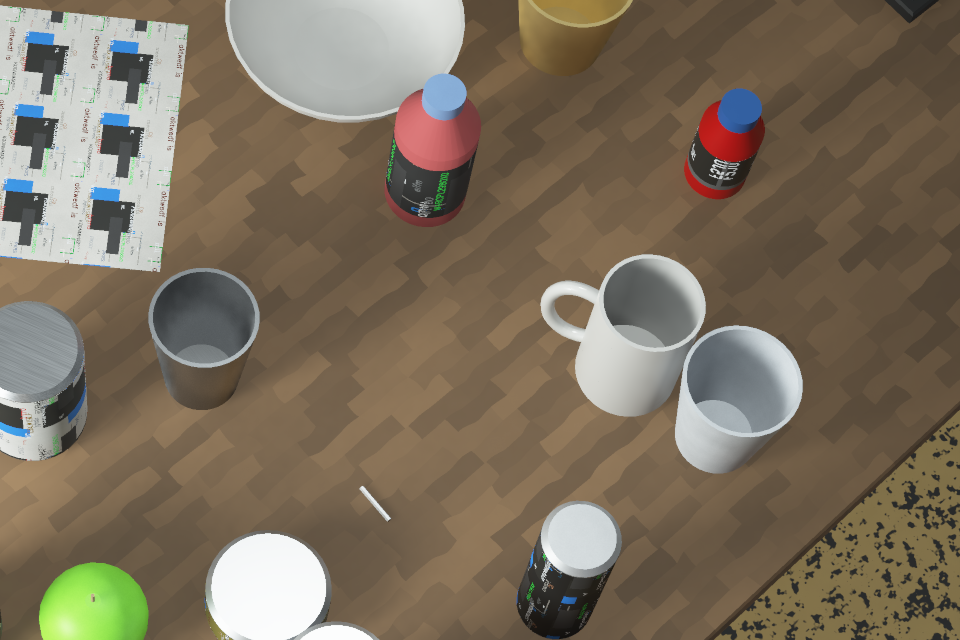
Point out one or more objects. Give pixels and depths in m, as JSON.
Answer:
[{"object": "cup", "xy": [203, 334], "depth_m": 1.837}, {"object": "can", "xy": [266, 588], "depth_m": 1.742}]

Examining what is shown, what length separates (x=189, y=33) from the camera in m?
1.961

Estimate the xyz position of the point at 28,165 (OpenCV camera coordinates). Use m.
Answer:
(-0.331, -0.113, 1.897)

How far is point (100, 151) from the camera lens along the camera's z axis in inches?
75.16

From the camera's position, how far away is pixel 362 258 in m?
1.896

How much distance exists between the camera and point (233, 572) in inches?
68.67

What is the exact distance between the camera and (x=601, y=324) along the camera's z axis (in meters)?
1.780

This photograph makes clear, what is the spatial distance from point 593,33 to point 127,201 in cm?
36.4

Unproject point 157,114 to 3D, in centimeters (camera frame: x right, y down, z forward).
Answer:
(-24.0, -15.3, 192.8)

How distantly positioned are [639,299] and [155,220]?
357mm

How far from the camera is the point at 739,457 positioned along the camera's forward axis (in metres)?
1.815

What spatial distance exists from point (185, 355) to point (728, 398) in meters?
0.391

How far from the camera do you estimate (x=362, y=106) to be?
6.362 ft

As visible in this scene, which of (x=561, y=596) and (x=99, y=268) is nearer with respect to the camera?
(x=561, y=596)

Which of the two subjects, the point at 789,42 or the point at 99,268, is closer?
the point at 99,268

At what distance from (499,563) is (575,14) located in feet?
1.493

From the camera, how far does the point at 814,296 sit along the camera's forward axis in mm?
1926

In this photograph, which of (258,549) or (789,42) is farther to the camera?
(789,42)
